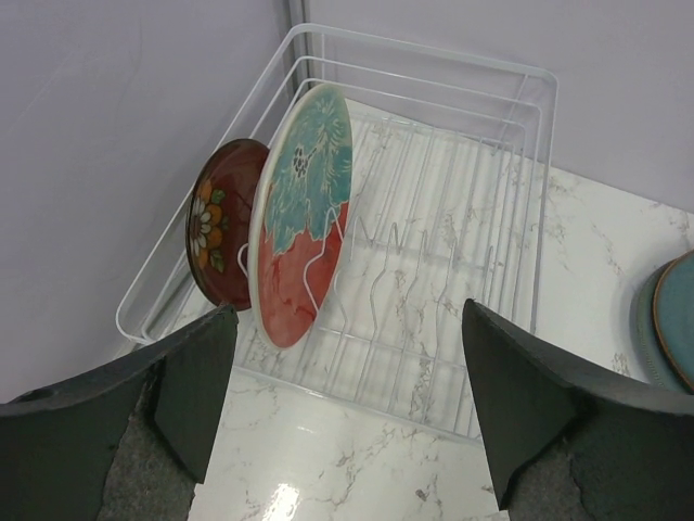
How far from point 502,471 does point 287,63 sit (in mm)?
541

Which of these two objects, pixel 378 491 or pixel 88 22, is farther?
pixel 378 491

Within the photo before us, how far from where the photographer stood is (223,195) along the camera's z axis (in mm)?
377

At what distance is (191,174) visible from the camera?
466 millimetres

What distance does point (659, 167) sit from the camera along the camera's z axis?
48.6 cm

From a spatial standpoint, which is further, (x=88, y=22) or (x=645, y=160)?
(x=645, y=160)

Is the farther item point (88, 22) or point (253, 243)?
point (88, 22)

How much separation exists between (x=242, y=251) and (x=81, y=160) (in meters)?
0.15

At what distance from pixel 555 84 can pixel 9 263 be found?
532mm

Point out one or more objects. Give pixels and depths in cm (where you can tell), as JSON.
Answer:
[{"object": "white wire dish rack", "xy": [457, 217]}, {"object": "darker flowered plate", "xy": [216, 233], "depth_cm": 37.6}, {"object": "large red-and-teal plate", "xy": [303, 217], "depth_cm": 37.8}]

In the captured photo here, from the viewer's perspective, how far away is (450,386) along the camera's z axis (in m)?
0.41

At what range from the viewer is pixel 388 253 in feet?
1.58

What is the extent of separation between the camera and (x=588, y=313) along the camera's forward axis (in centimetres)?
44.9

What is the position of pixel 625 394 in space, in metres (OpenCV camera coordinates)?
(0.045, 0.022, 0.070)

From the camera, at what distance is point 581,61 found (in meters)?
0.43

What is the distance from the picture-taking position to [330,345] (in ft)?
1.41

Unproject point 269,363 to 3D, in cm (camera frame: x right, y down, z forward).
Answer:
(-8.3, 10.0, 41.9)

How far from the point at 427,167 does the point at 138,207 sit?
340mm
